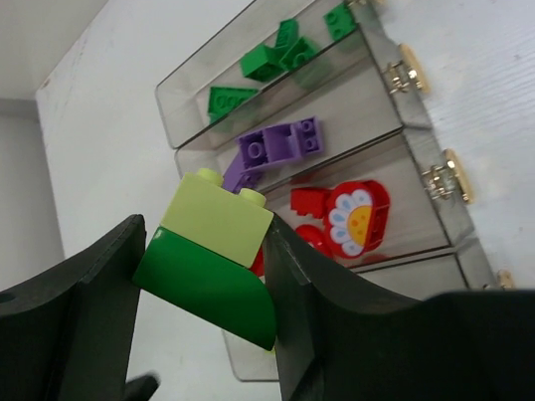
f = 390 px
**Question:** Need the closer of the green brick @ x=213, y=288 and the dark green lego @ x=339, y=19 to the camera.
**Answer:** The green brick.

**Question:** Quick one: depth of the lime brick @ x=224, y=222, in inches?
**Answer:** 4.9 inches.

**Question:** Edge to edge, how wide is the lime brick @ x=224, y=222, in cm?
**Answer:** 1.9 centimetres.

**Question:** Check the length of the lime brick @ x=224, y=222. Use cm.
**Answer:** 3.1 centimetres.

